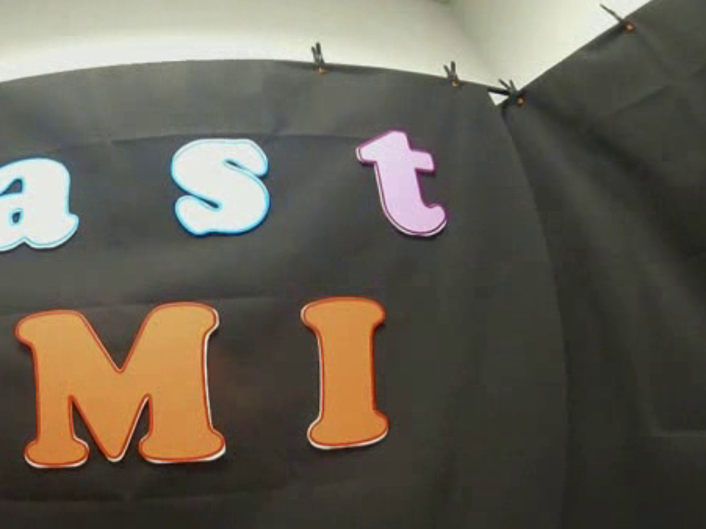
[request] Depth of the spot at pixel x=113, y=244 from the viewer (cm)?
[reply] Estimated at 89.5 cm.
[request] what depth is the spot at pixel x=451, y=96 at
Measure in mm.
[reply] 1318 mm from the camera.
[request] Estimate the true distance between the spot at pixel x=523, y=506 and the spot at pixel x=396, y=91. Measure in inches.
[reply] It's about 45.8 in.
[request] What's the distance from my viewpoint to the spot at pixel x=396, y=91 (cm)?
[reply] Close to 125.8 cm.
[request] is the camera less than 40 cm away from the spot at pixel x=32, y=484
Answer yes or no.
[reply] no
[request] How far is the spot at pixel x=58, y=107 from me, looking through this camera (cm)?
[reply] Looks like 97.4 cm.
